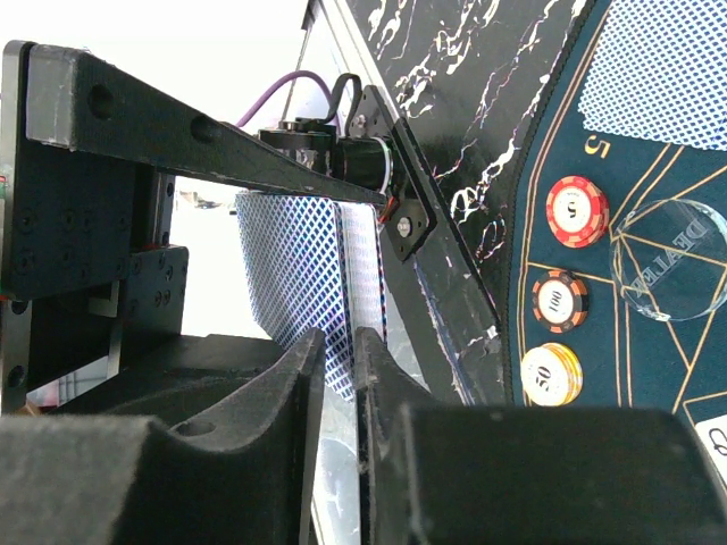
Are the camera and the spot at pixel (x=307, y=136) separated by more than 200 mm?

yep

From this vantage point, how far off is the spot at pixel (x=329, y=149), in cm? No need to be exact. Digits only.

45

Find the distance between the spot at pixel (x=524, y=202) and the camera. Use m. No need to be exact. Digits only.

0.35

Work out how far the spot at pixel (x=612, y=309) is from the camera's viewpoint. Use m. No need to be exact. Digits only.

0.29

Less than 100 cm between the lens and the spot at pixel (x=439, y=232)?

yep

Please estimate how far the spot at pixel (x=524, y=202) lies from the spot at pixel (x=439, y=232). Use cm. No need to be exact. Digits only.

12

